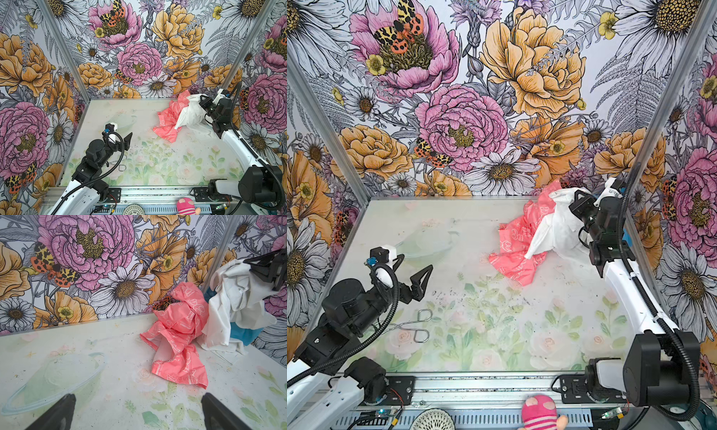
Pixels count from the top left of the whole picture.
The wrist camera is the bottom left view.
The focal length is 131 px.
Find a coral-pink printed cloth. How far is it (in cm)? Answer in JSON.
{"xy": [180, 336], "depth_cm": 53.5}
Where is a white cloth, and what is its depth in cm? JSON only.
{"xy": [227, 312], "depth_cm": 41.0}
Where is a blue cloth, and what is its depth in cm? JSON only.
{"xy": [243, 333], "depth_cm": 57.4}
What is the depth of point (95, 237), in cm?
48.3
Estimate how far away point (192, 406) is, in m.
0.371
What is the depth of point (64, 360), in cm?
43.6
